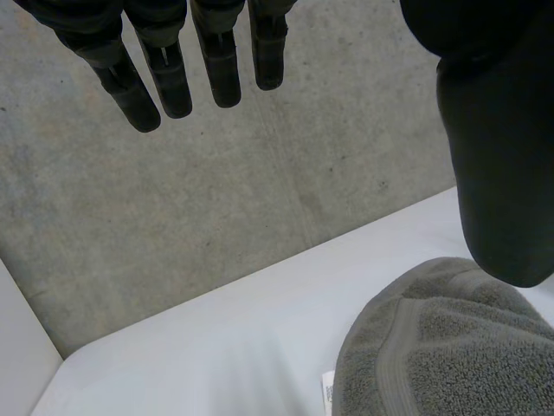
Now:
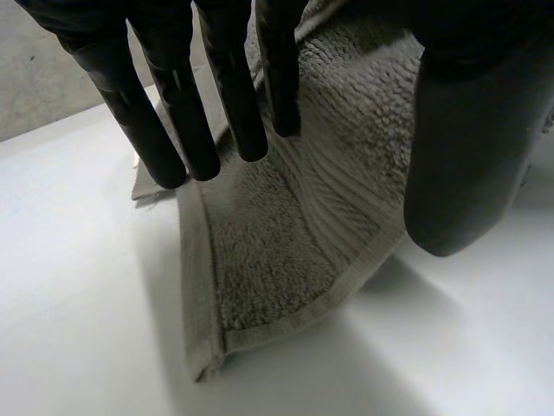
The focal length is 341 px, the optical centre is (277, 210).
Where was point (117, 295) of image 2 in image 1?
out of view
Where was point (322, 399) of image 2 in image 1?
out of view
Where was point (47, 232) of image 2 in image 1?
out of view
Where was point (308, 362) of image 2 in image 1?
out of view
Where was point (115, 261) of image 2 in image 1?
out of view
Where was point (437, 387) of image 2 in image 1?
out of view
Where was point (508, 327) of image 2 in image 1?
out of view
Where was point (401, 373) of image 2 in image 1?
out of view
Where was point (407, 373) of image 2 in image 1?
out of view
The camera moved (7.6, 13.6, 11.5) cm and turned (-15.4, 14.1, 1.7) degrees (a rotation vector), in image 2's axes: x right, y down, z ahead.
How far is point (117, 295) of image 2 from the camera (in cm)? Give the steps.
Same point in image 1: out of view, so can't triangulate
Depth ≈ 28.9 cm
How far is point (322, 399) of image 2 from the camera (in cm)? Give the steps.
Same point in image 1: out of view, so can't triangulate
Depth ≈ 19.6 cm
